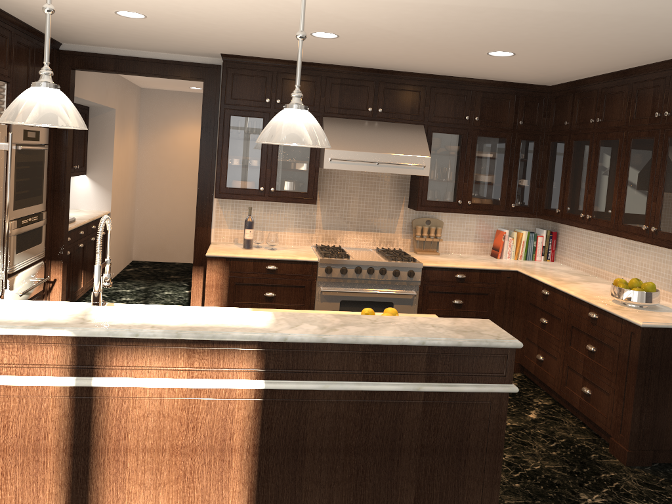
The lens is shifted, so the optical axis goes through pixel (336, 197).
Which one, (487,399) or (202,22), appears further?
(202,22)

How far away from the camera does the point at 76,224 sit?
586cm

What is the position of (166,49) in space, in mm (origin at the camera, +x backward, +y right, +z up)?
(-4992, -1462, 1273)

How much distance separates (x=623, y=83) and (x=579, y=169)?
2.72ft

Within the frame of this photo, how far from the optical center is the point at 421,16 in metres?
3.24

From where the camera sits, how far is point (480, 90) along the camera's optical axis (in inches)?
211

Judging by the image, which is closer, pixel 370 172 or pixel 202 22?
pixel 202 22

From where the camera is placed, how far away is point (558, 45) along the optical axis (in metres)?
3.71

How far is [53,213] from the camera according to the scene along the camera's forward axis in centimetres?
518

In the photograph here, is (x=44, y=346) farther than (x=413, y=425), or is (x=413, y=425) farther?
(x=413, y=425)

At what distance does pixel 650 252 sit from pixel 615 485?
180cm

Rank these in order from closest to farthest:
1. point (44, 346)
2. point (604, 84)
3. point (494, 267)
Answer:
point (44, 346), point (604, 84), point (494, 267)

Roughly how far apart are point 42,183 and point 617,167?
15.2 ft

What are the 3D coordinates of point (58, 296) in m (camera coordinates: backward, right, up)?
(-5.25, -2.52, -0.90)

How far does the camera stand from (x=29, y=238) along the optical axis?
4612mm

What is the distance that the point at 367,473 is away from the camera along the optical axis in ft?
7.55

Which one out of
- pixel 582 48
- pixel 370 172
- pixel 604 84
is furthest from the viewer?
pixel 370 172

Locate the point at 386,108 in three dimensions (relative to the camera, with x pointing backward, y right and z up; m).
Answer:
(-5.25, 0.45, 0.80)

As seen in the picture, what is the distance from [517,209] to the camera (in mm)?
5494

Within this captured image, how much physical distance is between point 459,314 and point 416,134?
65.2 inches

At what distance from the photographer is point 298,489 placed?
226 cm

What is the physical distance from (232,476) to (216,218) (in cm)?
337

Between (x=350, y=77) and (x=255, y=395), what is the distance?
3510 millimetres
